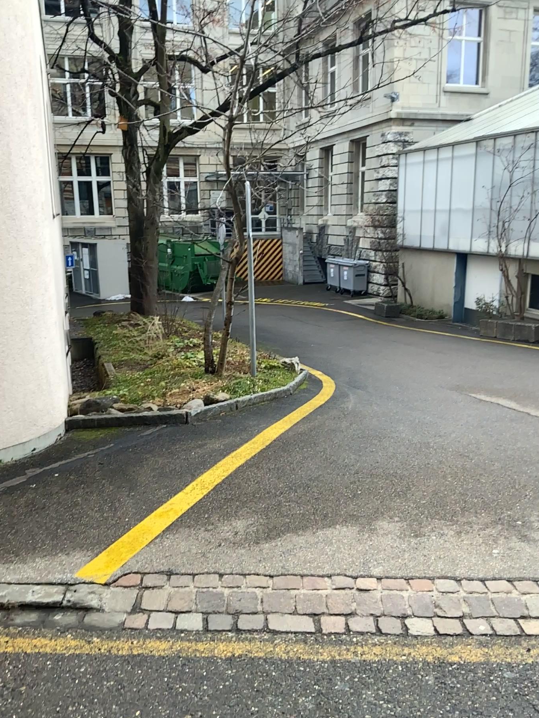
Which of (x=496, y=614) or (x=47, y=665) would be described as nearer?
(x=47, y=665)

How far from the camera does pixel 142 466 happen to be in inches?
164

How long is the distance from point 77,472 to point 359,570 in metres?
1.98

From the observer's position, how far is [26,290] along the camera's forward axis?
14.1 feet

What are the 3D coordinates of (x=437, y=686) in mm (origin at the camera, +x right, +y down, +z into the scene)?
(581, 1133, 2217)

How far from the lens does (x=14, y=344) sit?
4.15m

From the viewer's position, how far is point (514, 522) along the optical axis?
11.2 ft

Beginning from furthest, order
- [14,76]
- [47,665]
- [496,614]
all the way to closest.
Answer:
1. [14,76]
2. [496,614]
3. [47,665]

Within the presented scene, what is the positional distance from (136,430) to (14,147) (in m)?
2.22

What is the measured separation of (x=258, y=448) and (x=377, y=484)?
1.00 m

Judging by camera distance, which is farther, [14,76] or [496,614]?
[14,76]

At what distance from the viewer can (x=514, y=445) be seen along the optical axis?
477 cm

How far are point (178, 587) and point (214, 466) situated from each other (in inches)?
58.9

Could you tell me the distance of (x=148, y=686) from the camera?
2.18 meters

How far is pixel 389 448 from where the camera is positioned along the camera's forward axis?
4661 millimetres

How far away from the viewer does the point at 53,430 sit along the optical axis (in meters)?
4.62

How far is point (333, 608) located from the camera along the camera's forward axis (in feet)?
8.43

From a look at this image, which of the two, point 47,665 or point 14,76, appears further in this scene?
point 14,76

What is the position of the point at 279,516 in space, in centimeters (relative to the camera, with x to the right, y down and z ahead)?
(5, 85, 344)

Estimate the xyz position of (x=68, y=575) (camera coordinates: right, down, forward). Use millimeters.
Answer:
(-883, 954, 2799)

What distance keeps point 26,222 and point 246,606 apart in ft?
9.97

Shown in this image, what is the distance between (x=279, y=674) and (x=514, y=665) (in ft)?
2.83

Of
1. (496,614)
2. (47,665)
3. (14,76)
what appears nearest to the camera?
(47,665)
